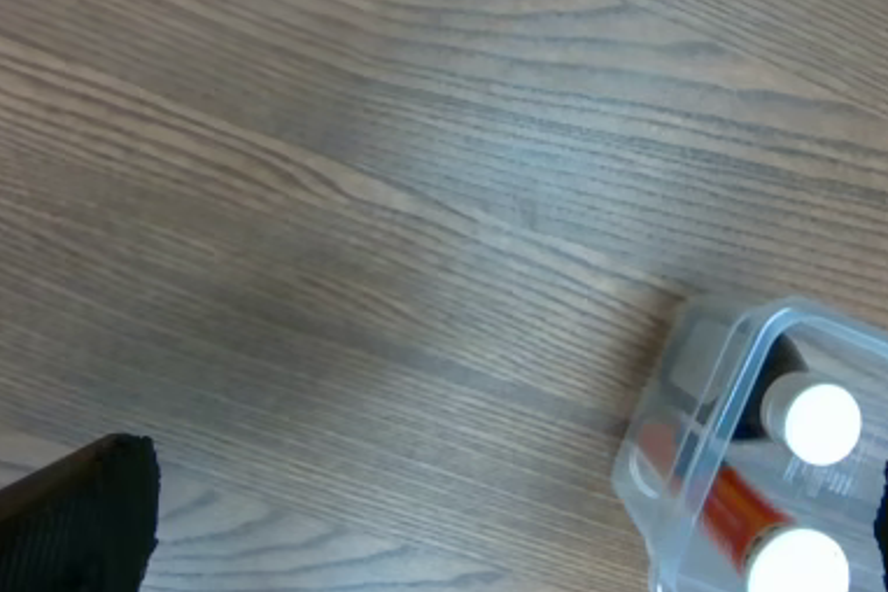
What 3D move, in the hand's own frame, puts the fingertips on the white cap at column 795, row 567 (mm)? -> Right by 92 mm; down by 139 mm; forward by 98 mm.
